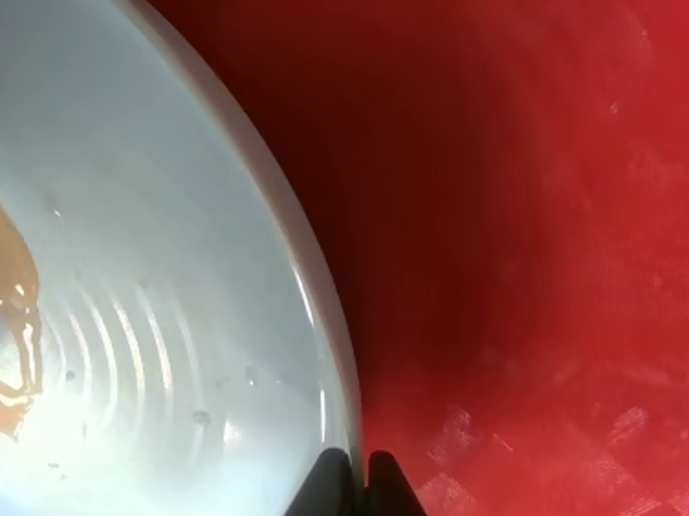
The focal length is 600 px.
In terms of distance to the camera, between pixel <178, 361> and pixel <585, 112> the larger belongs to pixel <178, 361>.
Pixel <376, 319> sits 10 centimetres from the camera.
The distance separating pixel <601, 315> and pixel <178, 361> is roughly 8 centimetres.
Of the two, pixel <72, 209> and pixel <601, 315>, the one nearest the camera is pixel <601, 315>.
